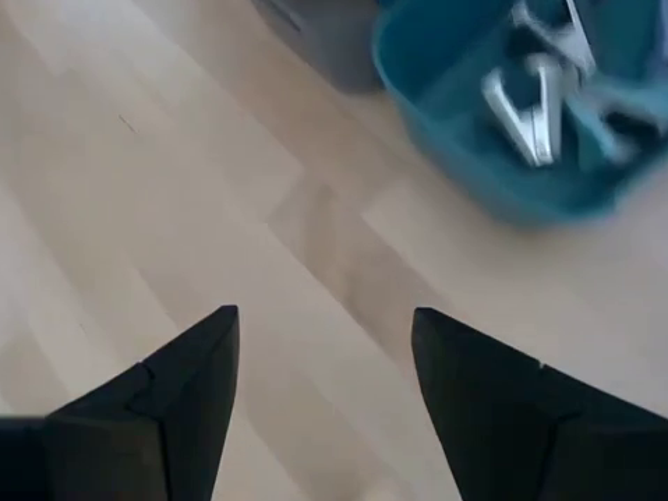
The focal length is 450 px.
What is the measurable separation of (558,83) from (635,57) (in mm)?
58

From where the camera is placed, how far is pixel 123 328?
311mm

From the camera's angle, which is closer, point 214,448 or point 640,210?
point 214,448

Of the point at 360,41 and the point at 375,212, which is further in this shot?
the point at 375,212

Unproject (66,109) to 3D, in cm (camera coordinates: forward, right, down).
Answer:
(36.4, -22.8, -12.0)

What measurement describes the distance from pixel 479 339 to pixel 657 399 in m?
0.220

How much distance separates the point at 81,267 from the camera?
0.328 metres

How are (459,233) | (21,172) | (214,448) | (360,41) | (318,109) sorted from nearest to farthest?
(214,448) < (360,41) < (459,233) < (318,109) < (21,172)

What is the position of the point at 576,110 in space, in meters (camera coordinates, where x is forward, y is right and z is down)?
(0.268, 0.135, -0.078)

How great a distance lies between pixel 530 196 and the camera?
0.279 m

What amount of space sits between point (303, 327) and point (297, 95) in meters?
0.165

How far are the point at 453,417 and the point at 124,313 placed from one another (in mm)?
284

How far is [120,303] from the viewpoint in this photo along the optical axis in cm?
31.6

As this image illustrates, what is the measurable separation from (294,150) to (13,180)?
248 millimetres

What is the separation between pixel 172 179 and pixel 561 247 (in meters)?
0.263

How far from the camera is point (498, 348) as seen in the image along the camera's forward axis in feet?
0.282

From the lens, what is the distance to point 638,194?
0.273m

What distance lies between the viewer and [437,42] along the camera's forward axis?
10.82 inches

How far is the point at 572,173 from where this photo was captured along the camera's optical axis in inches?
10.94

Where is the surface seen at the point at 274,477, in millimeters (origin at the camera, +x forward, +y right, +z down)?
(272, -37, 138)

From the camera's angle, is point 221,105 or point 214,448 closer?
point 214,448

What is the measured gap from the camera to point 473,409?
0.082m

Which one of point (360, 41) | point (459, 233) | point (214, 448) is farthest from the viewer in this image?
point (459, 233)
